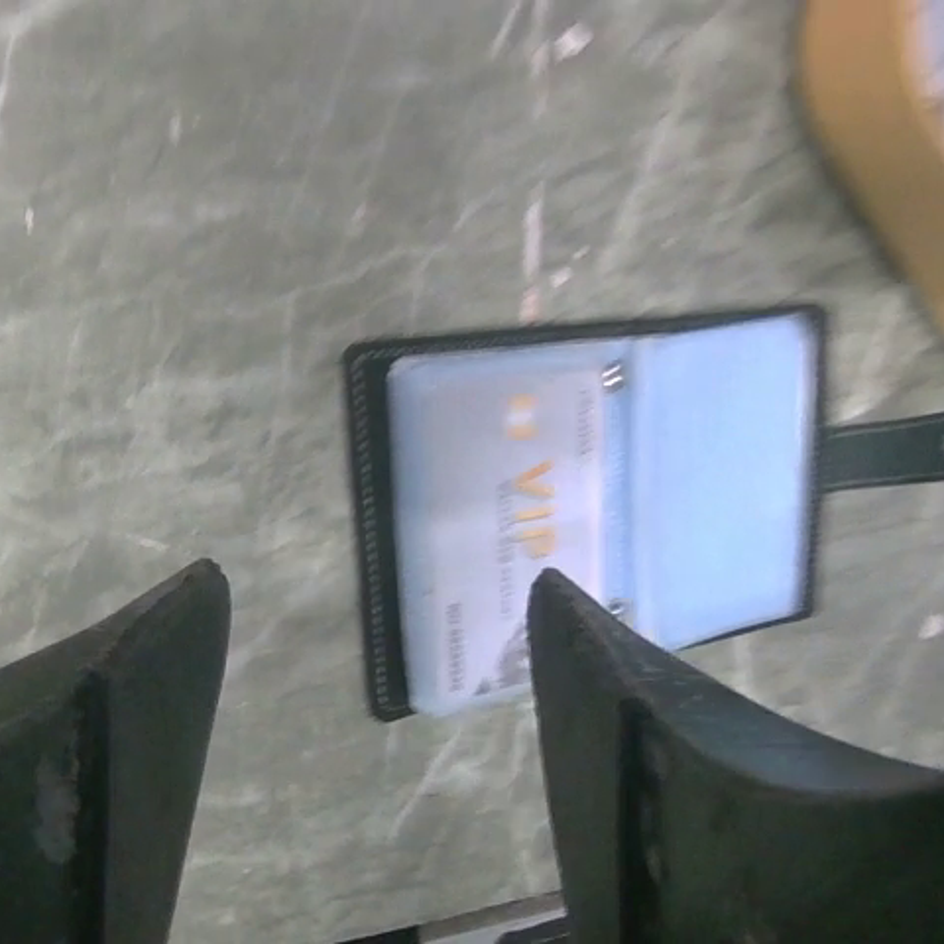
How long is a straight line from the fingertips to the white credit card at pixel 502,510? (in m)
Estimated at 0.082 m.
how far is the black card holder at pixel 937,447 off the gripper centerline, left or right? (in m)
Maybe 0.188 m right.
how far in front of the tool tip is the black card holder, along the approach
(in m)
It's 0.114 m.
